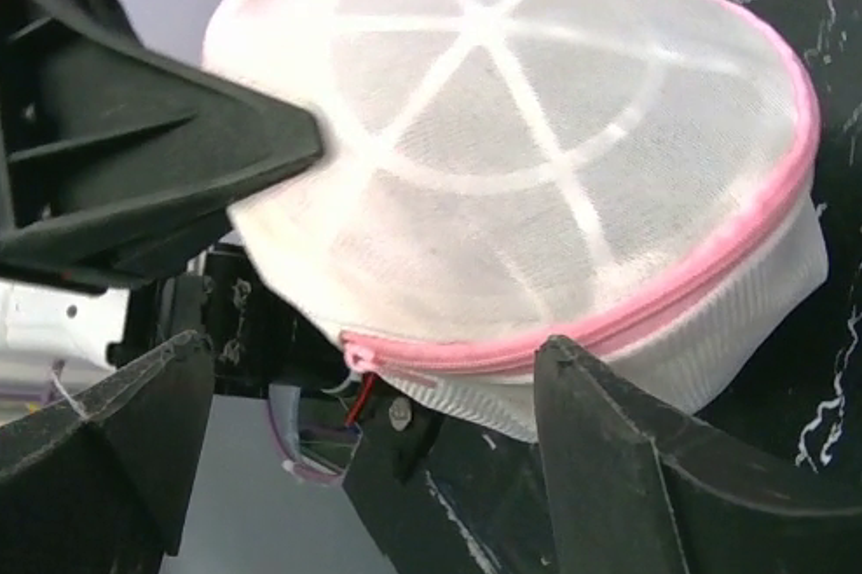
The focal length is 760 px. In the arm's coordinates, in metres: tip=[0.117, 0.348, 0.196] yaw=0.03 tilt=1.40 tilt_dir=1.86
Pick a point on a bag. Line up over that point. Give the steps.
Bag: pixel (557, 185)
Spot straight below the gripper: (840, 430)
Offset right in the image ≈ 0.017 m, ignoring height (the point only appears left of the landing spot because of the viewpoint)
Offset up in the image ≈ 0.041 m
Image right, in the arm's axes = (cos(yaw), sin(yaw)) = (cos(0.03), sin(0.03)) = (1.000, 0.030)
Image up, in the arm's axes = (-sin(yaw), cos(yaw)) = (-0.030, 1.000)
Move = offset right × image right + offset up × image up = 0.017 × (1.000, 0.030) + 0.041 × (-0.030, 1.000) = (0.016, 0.042) m
New position = tip + move = (0.117, 0.348) + (0.016, 0.042) = (0.133, 0.390) m
Length of the move = √(0.016² + 0.042²) = 0.045 m
Already lined up (within 0.02 m)? 0.045 ≥ 0.02, so no
